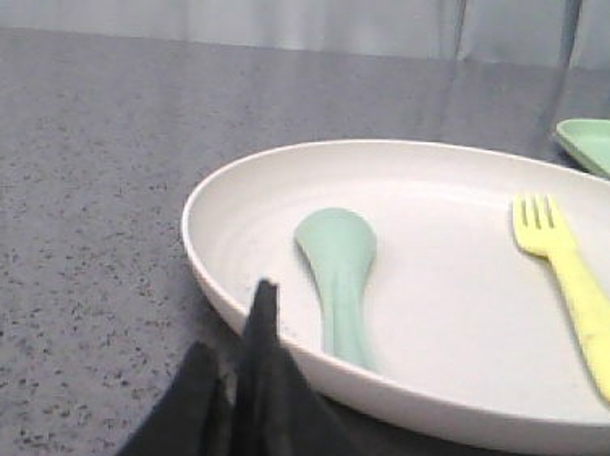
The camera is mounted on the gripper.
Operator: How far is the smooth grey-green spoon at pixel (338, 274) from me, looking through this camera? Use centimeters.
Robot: 32.0 centimeters
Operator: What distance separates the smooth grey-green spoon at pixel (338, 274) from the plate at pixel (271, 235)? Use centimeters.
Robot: 5.1 centimeters
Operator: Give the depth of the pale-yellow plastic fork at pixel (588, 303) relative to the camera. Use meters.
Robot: 0.320 meters
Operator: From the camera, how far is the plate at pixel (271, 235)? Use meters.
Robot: 0.359 meters
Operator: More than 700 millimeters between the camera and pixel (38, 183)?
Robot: No
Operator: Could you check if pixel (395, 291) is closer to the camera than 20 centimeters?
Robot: No
